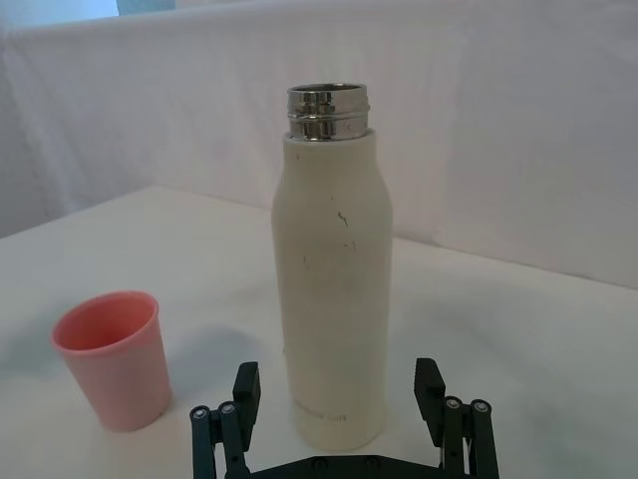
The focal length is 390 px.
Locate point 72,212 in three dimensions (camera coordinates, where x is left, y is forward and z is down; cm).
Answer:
(64.6, 100.6, -8.7)

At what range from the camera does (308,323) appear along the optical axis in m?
0.217

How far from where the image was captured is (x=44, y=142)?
0.923 m

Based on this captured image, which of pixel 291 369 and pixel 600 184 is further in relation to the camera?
pixel 600 184

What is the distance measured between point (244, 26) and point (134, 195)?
0.407 metres

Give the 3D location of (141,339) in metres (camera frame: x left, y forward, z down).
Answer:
(0.119, 0.257, 0.062)

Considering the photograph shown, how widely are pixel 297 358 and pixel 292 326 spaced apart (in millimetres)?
23

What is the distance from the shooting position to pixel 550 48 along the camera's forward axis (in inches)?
14.29

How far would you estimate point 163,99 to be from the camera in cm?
66.5

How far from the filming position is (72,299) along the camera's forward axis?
0.445 metres

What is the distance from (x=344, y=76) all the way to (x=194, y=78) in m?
0.264

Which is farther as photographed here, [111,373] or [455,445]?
[111,373]

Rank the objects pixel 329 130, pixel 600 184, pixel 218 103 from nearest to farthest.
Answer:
pixel 329 130 → pixel 600 184 → pixel 218 103

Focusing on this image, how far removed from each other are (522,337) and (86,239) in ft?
1.959

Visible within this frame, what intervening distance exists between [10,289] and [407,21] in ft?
1.818

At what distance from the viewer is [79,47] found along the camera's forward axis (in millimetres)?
714

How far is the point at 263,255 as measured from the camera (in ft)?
1.708

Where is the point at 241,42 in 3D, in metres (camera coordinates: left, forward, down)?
(0.111, 0.539, -0.281)

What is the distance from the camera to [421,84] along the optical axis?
439mm

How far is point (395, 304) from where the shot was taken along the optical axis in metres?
0.410

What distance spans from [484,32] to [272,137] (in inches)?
12.29

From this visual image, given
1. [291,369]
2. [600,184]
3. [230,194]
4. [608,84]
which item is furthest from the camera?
[230,194]

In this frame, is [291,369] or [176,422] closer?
[291,369]
